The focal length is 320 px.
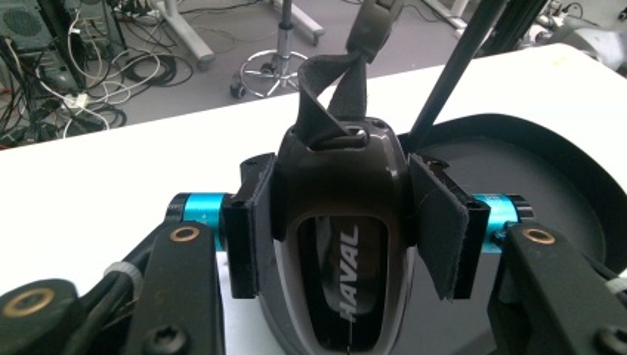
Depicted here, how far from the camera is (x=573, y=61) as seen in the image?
50.3cm

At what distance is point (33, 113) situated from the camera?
1030 mm

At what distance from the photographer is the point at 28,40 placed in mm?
986

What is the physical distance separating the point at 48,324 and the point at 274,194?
0.196ft

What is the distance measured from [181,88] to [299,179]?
4.356 feet

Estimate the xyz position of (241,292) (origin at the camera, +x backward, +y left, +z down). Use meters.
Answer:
(-0.083, 0.019, 0.030)

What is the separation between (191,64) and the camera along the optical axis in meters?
1.360

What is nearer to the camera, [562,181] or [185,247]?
[185,247]

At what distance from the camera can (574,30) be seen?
5.213ft

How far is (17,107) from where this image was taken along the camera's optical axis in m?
1.048

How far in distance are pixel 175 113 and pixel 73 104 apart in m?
0.328

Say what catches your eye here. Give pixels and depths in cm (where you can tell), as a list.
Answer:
- black HAVAL key fob (340, 222): 9.3 cm
- black strap (331, 82)
- tray (546, 170): 29.3 cm

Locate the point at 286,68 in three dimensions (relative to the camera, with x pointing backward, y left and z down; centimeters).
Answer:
(-121.8, 10.5, -41.4)

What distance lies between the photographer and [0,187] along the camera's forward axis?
21.4 cm

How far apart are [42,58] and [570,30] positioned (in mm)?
2285

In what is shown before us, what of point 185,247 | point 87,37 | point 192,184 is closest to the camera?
point 185,247

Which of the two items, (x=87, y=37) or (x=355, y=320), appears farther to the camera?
(x=87, y=37)

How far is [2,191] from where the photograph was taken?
213mm
